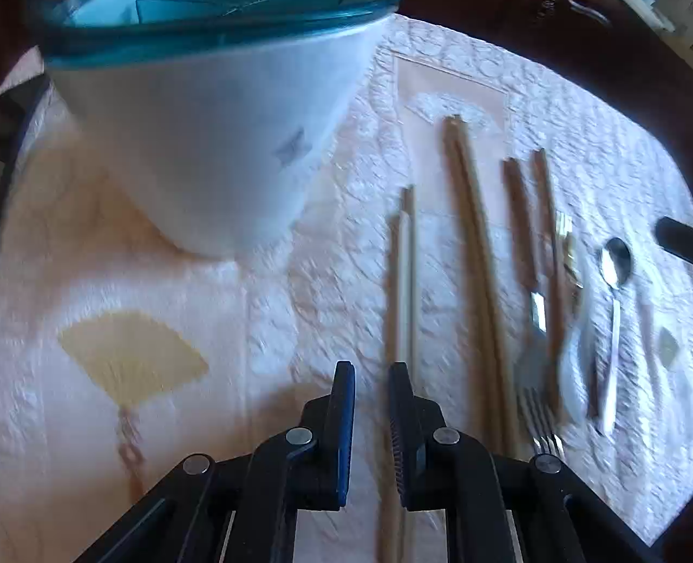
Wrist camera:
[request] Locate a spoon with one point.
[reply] <613, 288>
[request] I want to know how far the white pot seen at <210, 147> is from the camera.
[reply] 7.9 cm
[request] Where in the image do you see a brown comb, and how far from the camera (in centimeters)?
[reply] no brown comb visible
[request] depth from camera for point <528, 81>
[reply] 23.1 cm
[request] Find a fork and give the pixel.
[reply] <535, 401>
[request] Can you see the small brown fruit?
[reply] no
